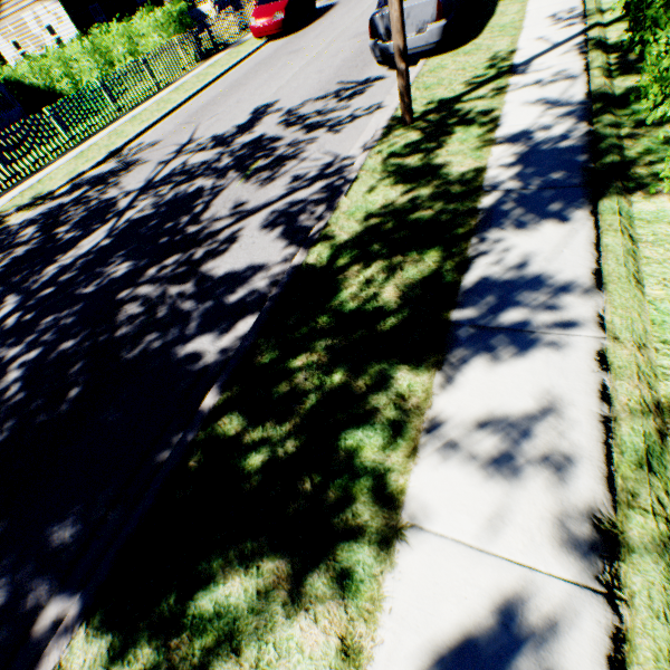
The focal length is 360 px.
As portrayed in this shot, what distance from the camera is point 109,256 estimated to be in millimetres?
6410

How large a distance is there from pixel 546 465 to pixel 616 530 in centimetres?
47

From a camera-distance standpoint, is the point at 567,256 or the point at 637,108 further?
the point at 637,108

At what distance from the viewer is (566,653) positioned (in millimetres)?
1777

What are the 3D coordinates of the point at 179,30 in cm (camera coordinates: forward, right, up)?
(1656, -714, 1391)

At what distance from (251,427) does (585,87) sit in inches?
273

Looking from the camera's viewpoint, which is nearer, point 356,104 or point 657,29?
point 657,29

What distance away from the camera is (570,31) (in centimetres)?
726

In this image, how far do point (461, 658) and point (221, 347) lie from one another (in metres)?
3.36

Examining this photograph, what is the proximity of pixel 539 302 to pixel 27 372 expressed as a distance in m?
6.22

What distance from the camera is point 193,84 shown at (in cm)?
1445

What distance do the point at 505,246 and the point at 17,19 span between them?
42.6 m

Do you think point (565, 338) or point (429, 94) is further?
point (429, 94)

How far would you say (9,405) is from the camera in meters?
4.40

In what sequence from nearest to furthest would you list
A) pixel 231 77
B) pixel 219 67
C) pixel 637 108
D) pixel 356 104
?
pixel 637 108 < pixel 356 104 < pixel 231 77 < pixel 219 67

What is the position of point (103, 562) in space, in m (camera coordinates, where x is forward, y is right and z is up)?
(2.70, -1.78, -1.74)

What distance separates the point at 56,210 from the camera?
893cm

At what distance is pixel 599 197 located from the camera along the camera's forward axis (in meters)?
3.90

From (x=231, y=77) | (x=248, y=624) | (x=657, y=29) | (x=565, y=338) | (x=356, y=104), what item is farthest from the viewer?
(x=231, y=77)

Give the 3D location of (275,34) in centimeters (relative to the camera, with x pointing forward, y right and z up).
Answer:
(1609, -266, 1333)

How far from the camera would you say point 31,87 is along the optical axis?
22338 mm

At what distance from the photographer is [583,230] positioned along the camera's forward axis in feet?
12.0

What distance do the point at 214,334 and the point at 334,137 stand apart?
514cm
